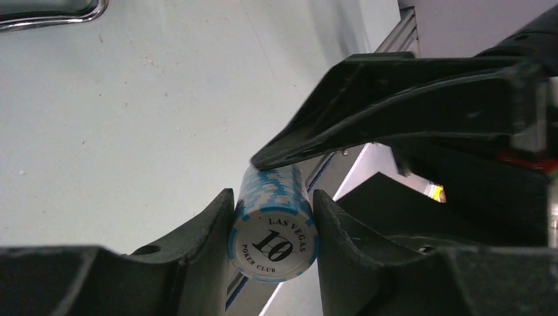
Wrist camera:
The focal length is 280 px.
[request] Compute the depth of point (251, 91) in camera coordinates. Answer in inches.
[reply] The distance between the camera and point (251, 91) comes out to 13.1 inches.
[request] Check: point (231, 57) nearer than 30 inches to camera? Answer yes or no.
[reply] Yes
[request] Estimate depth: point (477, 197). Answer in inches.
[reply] The distance from the camera to point (477, 197) is 5.3 inches.
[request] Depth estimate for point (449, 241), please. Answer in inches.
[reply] Seen from the camera, point (449, 241) lies at a depth of 5.3 inches.
